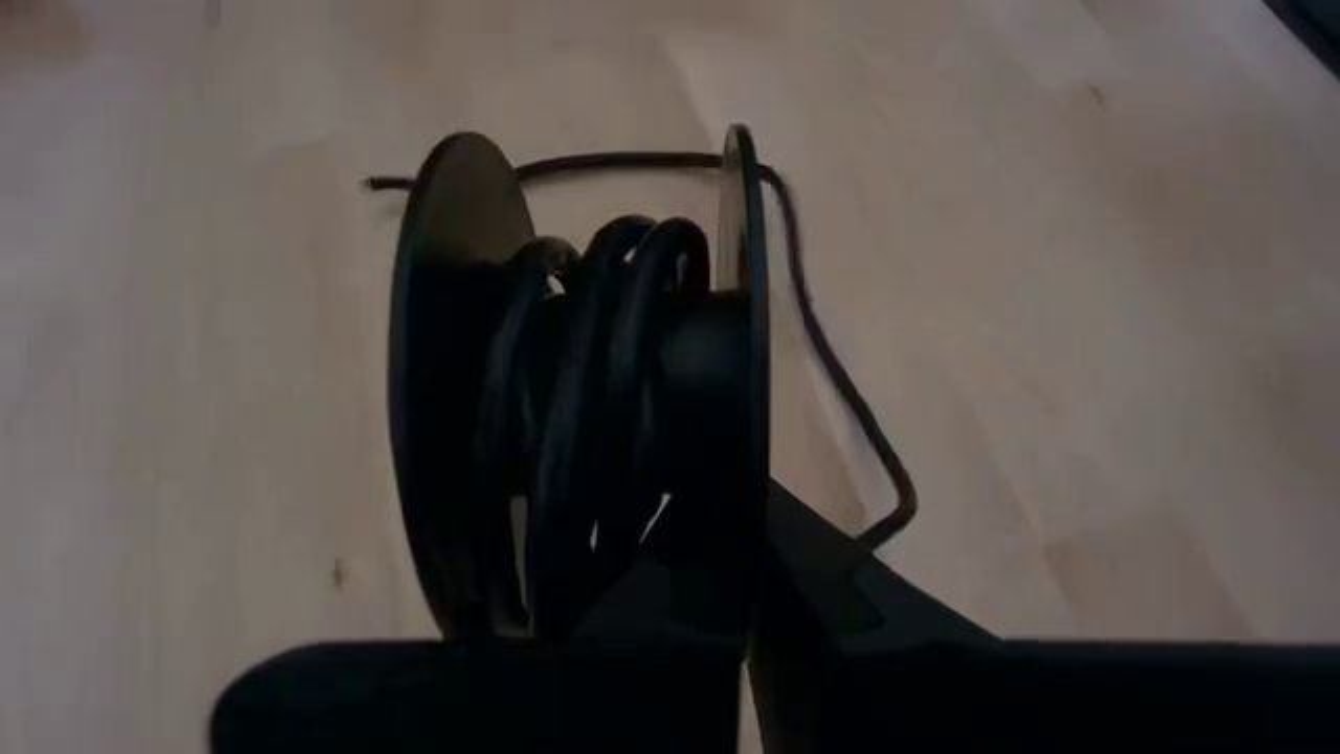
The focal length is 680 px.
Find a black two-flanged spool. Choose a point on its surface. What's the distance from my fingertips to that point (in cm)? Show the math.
Where the fingertips would meet: pixel (737, 501), depth ~ 11.0 cm
Black two-flanged spool: pixel (578, 373), depth ~ 8.6 cm
Forward = object depth - fingertip depth = 8.6 - 11.0 = -2.4 cm
Right of the fingertips ~ -2.2 cm
Down from the fingertips ~ -2.0 cm
Distance = sqrt(forward**2 + right**2 + down**2) = sqrt((-2.4)**2 + (-2.2)**2 + (-2.0)**2) = 3.8 cm
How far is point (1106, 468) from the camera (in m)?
0.20
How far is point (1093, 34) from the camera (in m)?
0.27
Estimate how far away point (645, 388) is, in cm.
8.8
